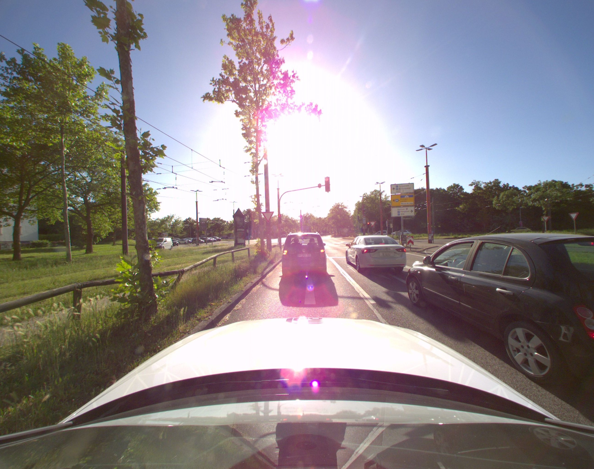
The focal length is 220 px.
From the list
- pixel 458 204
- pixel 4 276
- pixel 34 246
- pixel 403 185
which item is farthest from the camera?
pixel 458 204

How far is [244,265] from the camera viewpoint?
9429 mm

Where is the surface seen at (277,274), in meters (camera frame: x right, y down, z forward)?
(-0.93, 1.60, 8.79)

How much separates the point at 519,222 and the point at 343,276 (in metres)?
72.0

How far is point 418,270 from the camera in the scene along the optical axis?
14.9 feet

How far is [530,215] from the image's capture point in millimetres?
55163

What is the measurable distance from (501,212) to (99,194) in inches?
3321

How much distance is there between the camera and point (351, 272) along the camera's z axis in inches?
340

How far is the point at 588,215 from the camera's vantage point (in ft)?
167

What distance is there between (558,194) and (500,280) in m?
43.2

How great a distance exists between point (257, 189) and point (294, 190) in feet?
19.2

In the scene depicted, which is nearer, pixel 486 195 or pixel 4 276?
pixel 4 276

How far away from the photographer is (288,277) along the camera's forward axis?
7.99m

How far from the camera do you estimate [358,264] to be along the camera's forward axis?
8755 mm

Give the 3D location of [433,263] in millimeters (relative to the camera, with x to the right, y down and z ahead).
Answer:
(2498, 565, 4210)

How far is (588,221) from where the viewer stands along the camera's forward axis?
50.7 meters

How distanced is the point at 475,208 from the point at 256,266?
238 ft

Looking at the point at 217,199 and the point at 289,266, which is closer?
the point at 289,266

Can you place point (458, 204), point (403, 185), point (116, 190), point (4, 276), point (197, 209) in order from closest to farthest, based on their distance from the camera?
point (4, 276)
point (403, 185)
point (116, 190)
point (197, 209)
point (458, 204)

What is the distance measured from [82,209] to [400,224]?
2968 inches

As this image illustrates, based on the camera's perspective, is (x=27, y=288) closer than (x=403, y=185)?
Yes

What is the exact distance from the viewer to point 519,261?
2.65 m

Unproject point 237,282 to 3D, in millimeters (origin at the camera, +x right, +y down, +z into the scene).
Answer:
(-1867, 1412, 6485)
